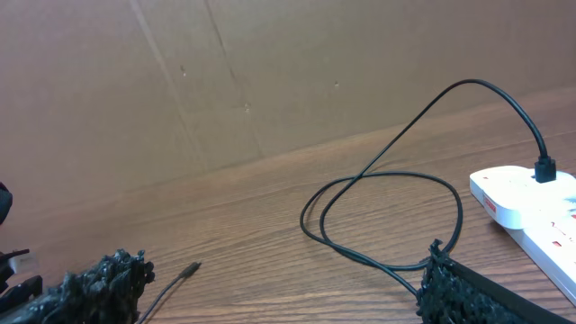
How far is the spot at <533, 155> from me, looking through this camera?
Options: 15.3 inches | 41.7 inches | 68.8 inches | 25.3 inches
15.3 inches
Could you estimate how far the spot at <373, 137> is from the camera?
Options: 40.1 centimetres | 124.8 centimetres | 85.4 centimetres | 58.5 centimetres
58.5 centimetres
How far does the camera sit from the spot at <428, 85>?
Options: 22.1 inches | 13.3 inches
22.1 inches
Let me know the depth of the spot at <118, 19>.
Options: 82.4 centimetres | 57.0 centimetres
57.0 centimetres
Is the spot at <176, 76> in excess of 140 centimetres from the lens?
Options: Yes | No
No
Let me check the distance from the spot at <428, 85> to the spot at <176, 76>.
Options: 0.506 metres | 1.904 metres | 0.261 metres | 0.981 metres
0.506 metres
